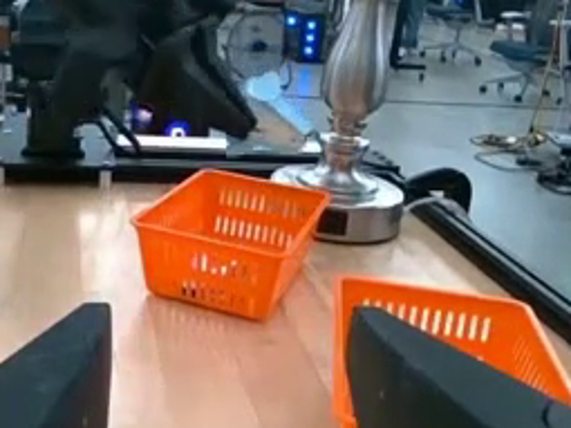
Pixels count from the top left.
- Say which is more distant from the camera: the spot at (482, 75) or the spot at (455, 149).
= spot at (482, 75)
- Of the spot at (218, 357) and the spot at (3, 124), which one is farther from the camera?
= spot at (3, 124)
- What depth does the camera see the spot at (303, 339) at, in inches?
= 19.2
